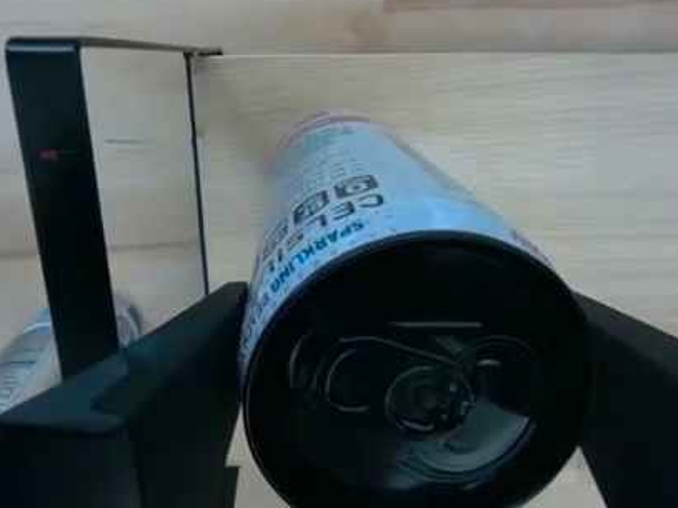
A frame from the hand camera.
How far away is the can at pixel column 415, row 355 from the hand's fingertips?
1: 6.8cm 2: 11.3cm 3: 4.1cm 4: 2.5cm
4
